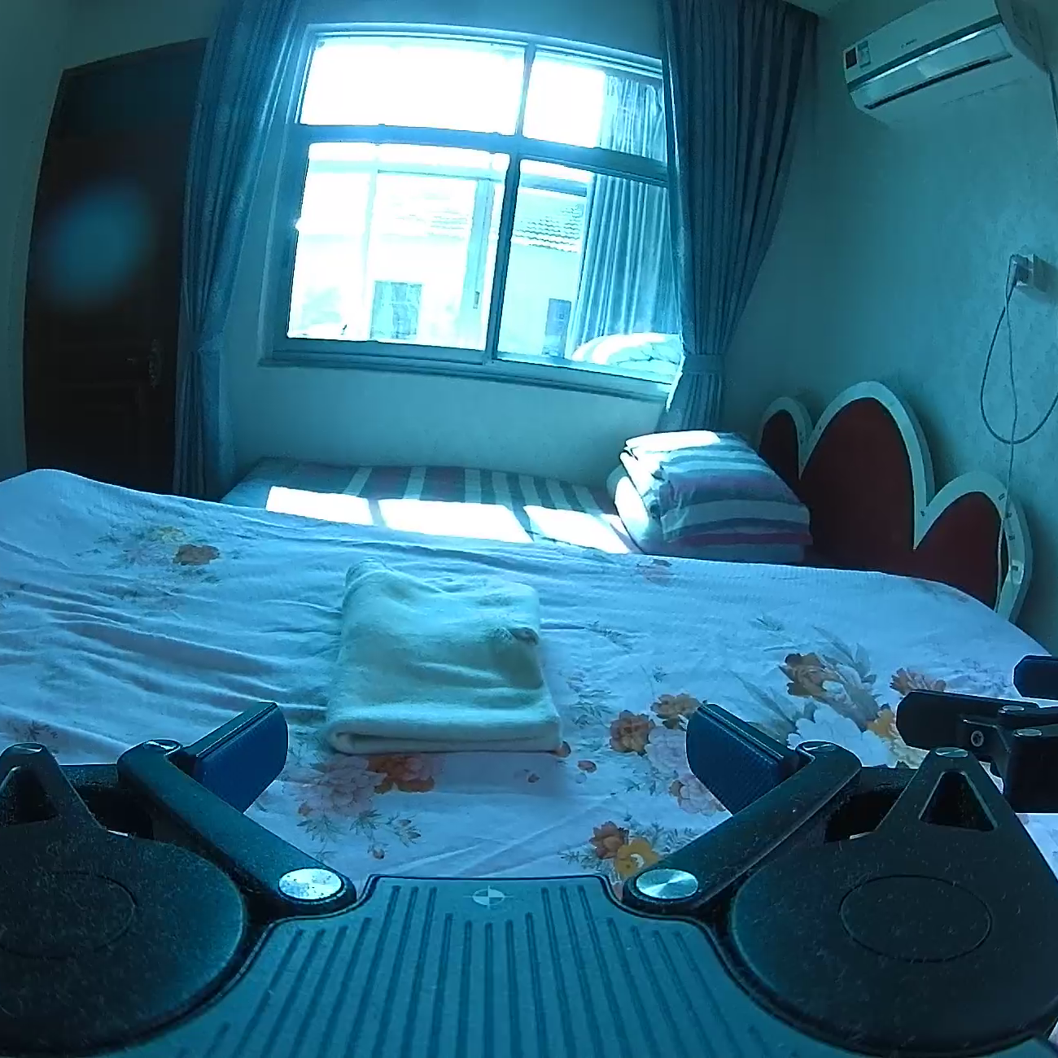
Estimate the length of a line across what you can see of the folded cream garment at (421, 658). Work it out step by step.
Real size ≈ 17.6 cm
Edge pixels: (334, 658), (540, 658)
Size in pixels = 540 − 334 = 206 px
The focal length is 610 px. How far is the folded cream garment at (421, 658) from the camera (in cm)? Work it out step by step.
Depth = focal length × real size / size in pixels = 610 × 17.6 / 206 = 52.1 cm
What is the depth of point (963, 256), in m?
1.091
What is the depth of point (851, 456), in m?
1.616
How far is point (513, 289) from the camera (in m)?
2.169
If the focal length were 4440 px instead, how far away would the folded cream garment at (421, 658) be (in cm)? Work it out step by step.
Depth = focal length × real size / size in pixels = 4440 × 17.6 / 206 = 379.3 cm
